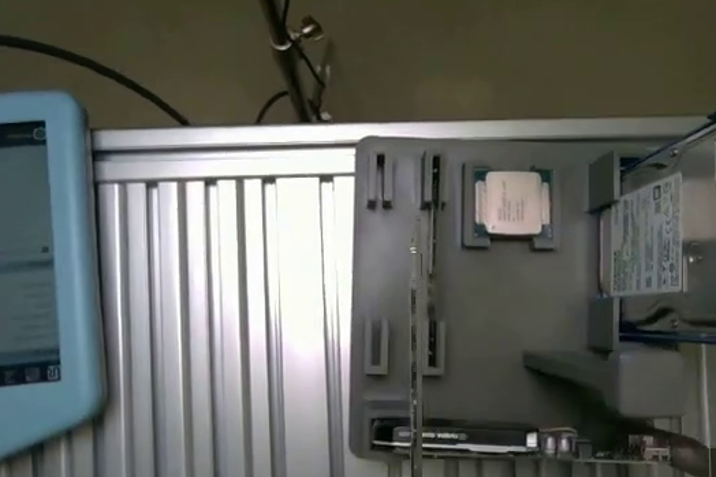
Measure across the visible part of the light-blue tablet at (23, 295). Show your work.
Actual size: about 22.0 cm
Edge pixels: (23, 93), (23, 450)
Size in pixels = 450 - 93 = 357 px
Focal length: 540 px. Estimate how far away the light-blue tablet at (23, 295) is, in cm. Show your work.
Distance from the camera = focal length * actual size / size in pixels = 540 * 22.0 / 357 = 33.3 cm
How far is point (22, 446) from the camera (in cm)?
32.2
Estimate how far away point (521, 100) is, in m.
1.258
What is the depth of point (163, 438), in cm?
36.1
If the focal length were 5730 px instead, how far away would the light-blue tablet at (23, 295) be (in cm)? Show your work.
Distance from the camera = focal length * actual size / size in pixels = 5730 * 22.0 / 357 = 353.1 cm
